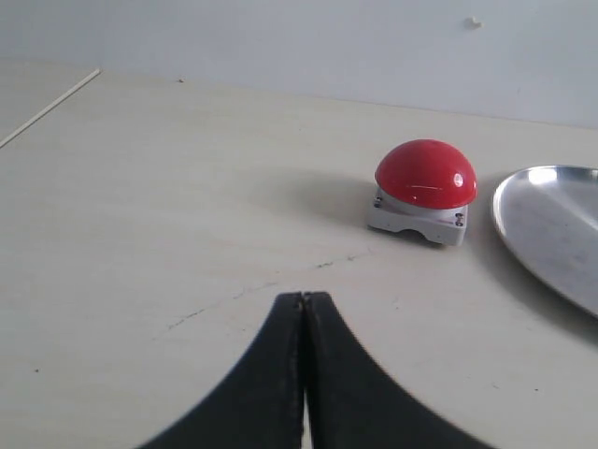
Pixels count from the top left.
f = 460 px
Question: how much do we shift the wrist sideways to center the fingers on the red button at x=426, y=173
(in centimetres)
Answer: Right 9.5 cm.

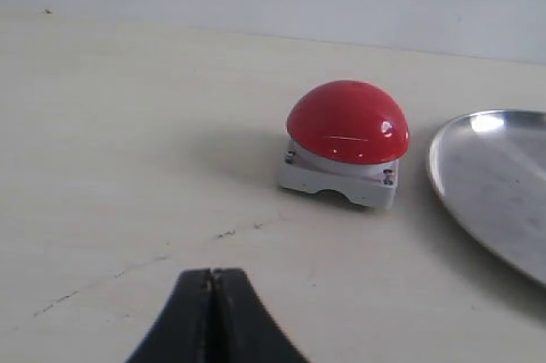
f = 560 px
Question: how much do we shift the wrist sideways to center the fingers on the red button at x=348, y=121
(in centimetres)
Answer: Right 8.6 cm.

